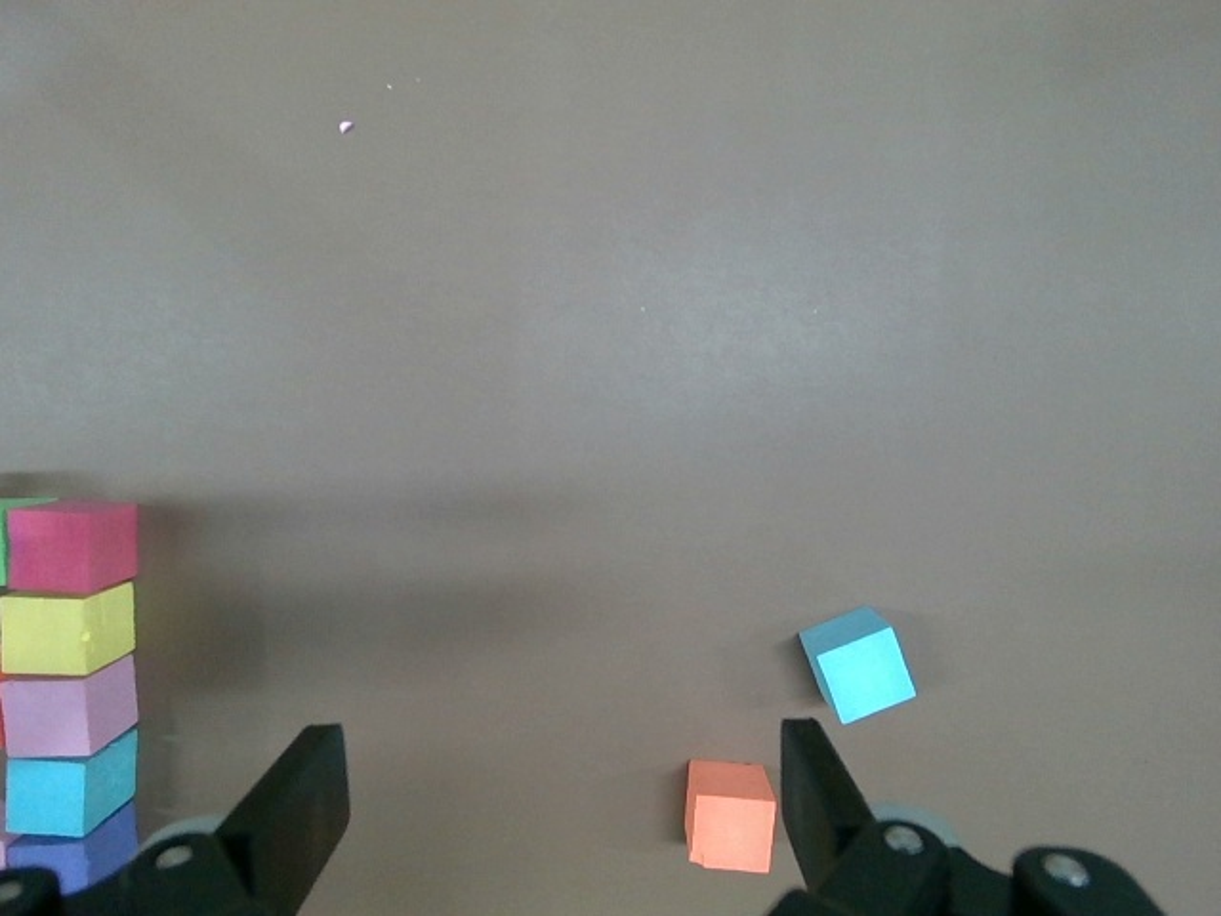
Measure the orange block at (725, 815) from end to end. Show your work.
Real span ~ 6.7 cm
Endpoints: (685, 812), (772, 820)
Apparent span = sqrt((772 - 685)**2 + (820 - 812)**2) = 87 px
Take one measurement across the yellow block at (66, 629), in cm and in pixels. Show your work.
Real span ~ 5.9 cm
Endpoints: (65, 598), (68, 674)
Apparent span = sqrt((68 - 65)**2 + (674 - 598)**2) = 76 px
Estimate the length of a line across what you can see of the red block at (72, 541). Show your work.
Real span ~ 6.9 cm
Endpoints: (72, 502), (72, 594)
Apparent span = 594 - 502 = 92 px
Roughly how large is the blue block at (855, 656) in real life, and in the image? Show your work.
Real span ~ 7.4 cm
Endpoints: (840, 617), (876, 710)
Apparent span = sqrt((876 - 840)**2 + (710 - 617)**2) = 100 px
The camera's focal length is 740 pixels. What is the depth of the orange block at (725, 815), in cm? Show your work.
Distance from the camera = focal length * real span / apparent span = 740 * 6.7 / 87 = 57.0 cm
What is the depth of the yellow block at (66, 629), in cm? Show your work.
Distance from the camera = focal length * real span / apparent span = 740 * 5.9 / 76 = 57.4 cm
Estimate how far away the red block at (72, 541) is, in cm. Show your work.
Distance from the camera = focal length * real span / apparent span = 740 * 6.9 / 92 = 55.5 cm
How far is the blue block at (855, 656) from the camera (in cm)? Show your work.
Distance from the camera = focal length * real span / apparent span = 740 * 7.4 / 100 = 54.8 cm
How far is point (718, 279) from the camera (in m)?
0.583
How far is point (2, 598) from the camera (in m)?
0.542
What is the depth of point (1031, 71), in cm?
56.8
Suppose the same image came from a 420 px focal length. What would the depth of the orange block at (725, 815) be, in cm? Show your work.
Distance from the camera = focal length * real span / apparent span = 420 * 6.7 / 87 = 32.3 cm
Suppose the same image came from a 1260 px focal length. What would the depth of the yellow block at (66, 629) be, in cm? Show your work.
Distance from the camera = focal length * real span / apparent span = 1260 * 5.9 / 76 = 97.8 cm
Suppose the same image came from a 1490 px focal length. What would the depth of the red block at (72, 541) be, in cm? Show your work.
Distance from the camera = focal length * real span / apparent span = 1490 * 6.9 / 92 = 111.8 cm
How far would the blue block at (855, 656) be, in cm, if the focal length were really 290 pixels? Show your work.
Distance from the camera = focal length * real span / apparent span = 290 * 7.4 / 100 = 21.5 cm
